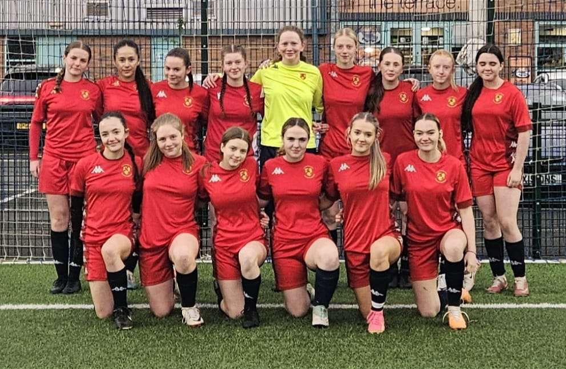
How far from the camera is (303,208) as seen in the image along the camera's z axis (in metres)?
4.60

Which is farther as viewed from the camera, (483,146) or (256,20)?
(256,20)

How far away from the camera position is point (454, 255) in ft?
14.2

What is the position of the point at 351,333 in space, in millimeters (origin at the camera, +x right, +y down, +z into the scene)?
(401, 872, 4226)

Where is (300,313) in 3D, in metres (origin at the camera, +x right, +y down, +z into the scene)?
(0.11, 0.82, 4.62)

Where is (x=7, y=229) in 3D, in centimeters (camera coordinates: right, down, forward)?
(-279, 45, 728)

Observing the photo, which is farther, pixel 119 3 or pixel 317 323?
pixel 119 3

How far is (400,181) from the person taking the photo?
4598 mm

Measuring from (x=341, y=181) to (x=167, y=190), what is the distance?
1.10m

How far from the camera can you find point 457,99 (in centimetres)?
523

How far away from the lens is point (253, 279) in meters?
4.42

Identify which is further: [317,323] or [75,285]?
[75,285]

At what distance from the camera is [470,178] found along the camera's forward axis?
5316mm

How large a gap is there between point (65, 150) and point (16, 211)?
7.75 feet

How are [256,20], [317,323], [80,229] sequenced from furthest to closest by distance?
[256,20], [80,229], [317,323]

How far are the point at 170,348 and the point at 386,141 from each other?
2.27 metres

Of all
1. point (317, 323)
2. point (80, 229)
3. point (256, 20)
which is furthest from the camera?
point (256, 20)

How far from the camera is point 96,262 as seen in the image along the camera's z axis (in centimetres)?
457

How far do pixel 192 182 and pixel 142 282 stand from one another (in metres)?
0.73

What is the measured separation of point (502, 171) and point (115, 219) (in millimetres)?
2716

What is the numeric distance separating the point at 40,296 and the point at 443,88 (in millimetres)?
3301

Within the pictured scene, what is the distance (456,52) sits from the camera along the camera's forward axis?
681 cm

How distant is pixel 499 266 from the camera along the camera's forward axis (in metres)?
5.42
